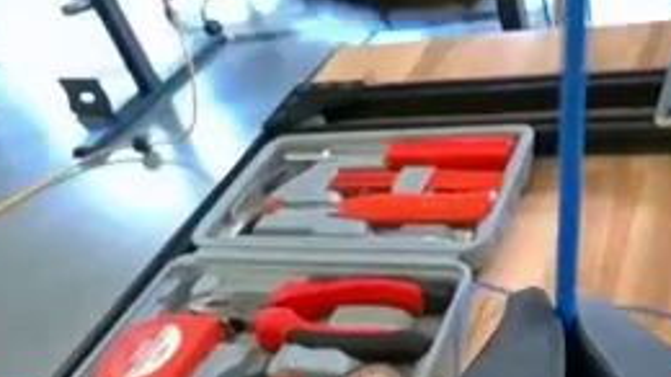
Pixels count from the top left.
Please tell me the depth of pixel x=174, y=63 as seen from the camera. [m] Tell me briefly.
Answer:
Around 2.62 metres.
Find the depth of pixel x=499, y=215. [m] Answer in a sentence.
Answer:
Pixel x=499, y=215 sits about 0.38 metres away.
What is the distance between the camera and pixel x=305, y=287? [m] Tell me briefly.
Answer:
Depth: 0.39 metres.
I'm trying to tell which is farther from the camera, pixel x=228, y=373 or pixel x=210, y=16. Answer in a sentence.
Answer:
It would be pixel x=210, y=16.
